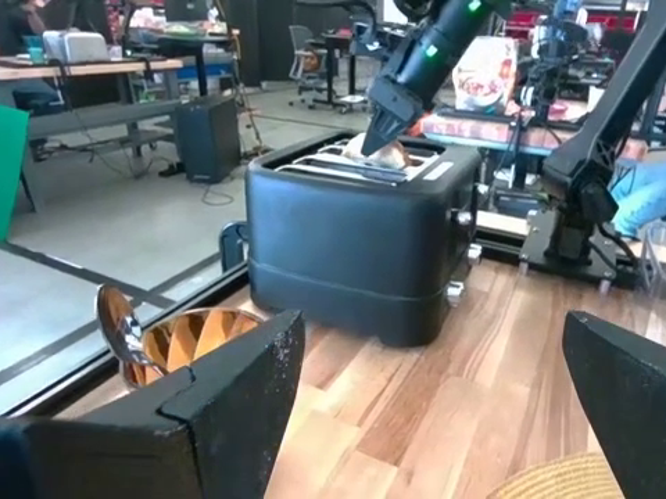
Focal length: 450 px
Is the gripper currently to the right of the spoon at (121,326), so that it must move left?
yes

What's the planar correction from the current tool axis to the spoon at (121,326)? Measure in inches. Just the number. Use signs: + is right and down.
(-7, 3)

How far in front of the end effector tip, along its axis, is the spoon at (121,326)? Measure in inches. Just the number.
6

